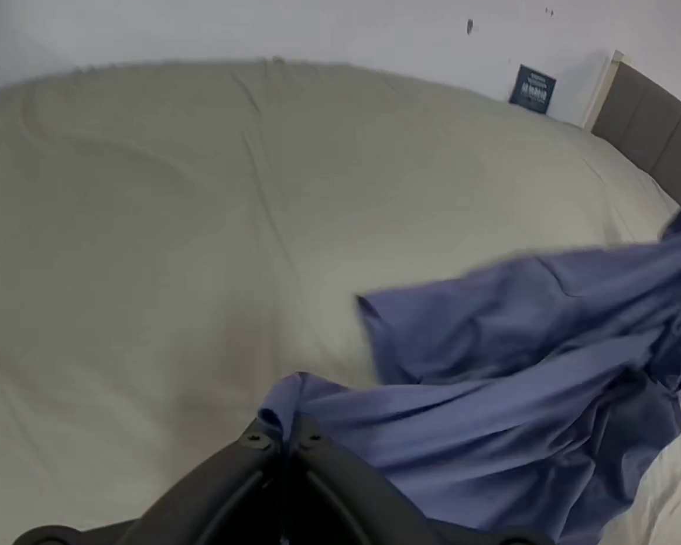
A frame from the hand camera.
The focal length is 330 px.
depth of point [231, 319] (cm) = 26.0
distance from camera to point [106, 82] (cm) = 66.5
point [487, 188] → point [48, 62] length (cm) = 123.0
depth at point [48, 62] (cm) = 61.0
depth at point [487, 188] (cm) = 47.2
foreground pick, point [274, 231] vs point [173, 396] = point [173, 396]
